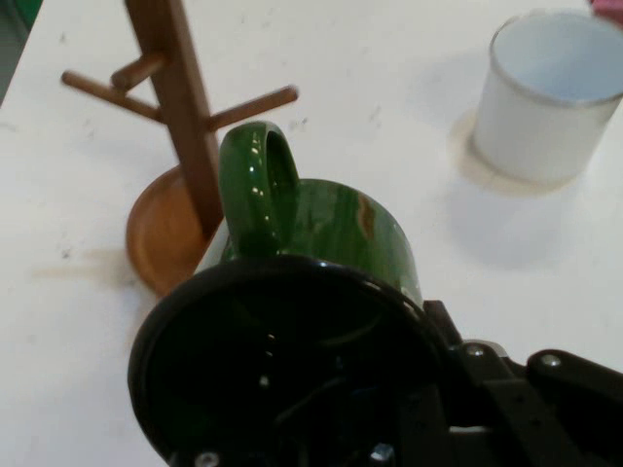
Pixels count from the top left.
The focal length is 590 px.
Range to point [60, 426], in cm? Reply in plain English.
The camera is separated from point [60, 426] by 39.5 cm.
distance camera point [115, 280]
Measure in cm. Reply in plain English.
Seen from the camera, point [115, 280] lies at a depth of 45.8 cm.
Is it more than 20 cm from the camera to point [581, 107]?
yes
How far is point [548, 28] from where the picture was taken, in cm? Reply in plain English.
Point [548, 28] is at a depth of 45.7 cm.
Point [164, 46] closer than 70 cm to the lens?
yes
